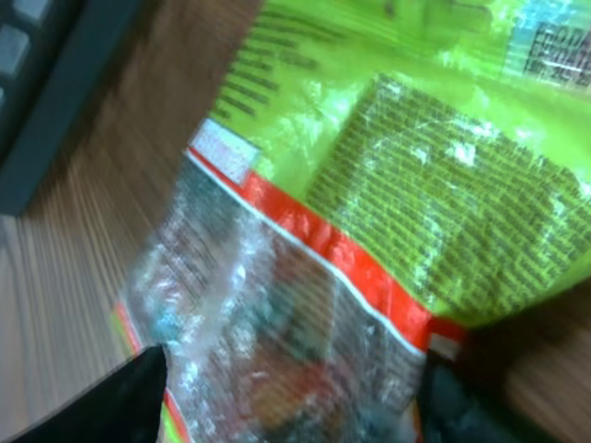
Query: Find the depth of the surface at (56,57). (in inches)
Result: Around 9.4in
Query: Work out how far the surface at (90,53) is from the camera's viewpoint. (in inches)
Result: Around 10.0in
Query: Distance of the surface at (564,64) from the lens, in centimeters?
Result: Around 8.1cm
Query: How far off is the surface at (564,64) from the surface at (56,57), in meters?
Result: Around 0.266m
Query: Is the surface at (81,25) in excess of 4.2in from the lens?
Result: Yes
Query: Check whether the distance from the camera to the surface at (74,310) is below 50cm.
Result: Yes
